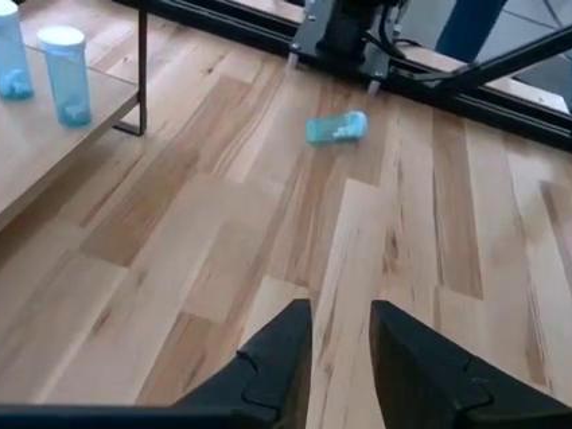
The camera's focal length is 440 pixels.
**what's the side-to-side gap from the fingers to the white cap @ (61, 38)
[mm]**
It's 165 mm left.

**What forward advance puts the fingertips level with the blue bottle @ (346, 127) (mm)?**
365 mm.

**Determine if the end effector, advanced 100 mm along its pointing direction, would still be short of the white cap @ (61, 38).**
yes

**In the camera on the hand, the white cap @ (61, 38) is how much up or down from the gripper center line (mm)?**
Offset is 85 mm up.

